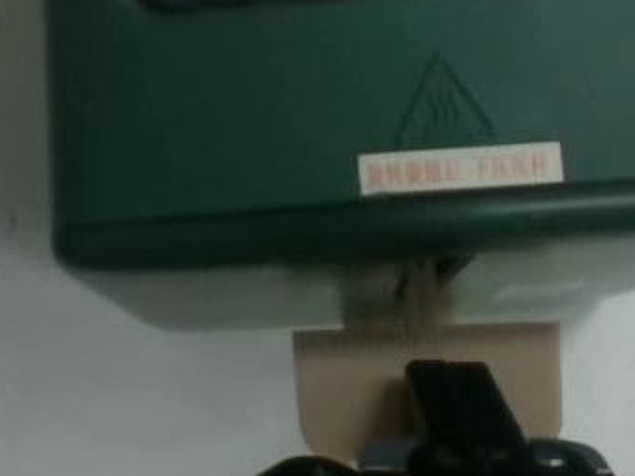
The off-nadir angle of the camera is 9 degrees.
